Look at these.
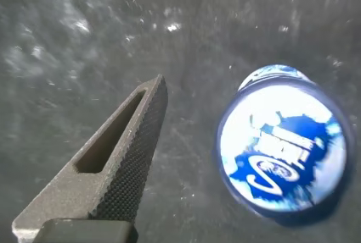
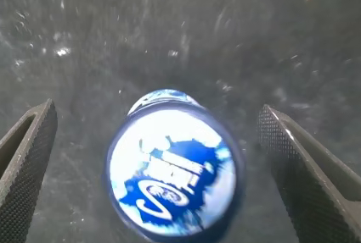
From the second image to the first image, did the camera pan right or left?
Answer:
left
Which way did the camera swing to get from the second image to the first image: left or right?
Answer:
left
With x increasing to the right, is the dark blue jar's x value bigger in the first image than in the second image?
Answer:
yes
